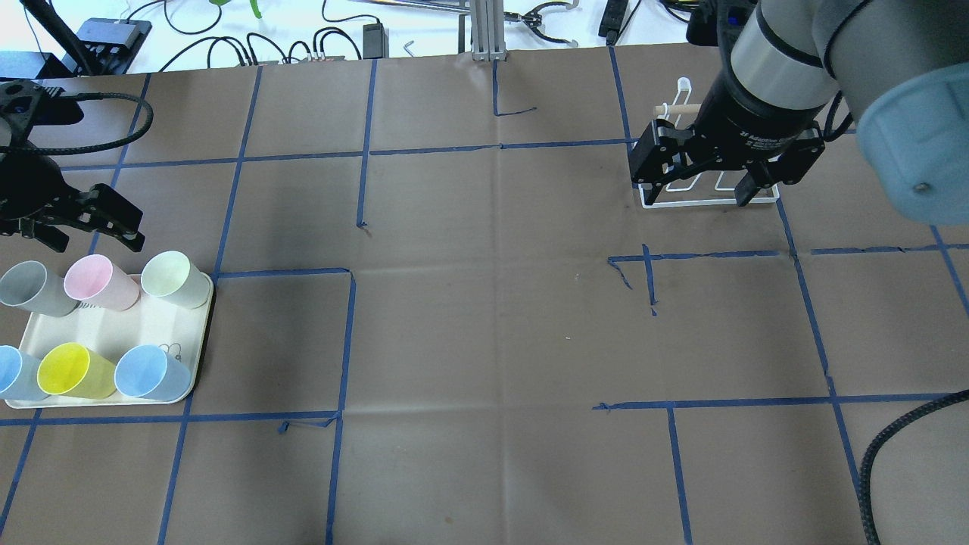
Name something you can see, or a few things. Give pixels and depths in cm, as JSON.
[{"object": "black power adapter", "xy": [375, 36], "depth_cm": 121.6}]
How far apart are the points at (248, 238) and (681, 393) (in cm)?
76.4
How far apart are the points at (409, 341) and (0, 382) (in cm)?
60.5
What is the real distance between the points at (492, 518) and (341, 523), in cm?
21.0
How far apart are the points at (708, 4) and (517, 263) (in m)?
0.521
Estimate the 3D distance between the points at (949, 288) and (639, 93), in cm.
59.8
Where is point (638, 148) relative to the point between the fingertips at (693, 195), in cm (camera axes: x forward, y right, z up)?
-7.5, -7.6, 3.0
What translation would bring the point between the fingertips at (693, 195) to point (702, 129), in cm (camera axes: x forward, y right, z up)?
-11.1, -3.6, 3.6
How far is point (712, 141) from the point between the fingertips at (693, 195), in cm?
12.3
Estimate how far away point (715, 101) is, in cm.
39.2
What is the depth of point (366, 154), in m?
0.994
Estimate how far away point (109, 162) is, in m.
1.026
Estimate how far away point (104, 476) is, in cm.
77.7
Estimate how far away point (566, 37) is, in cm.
118.8
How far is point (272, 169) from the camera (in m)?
0.992
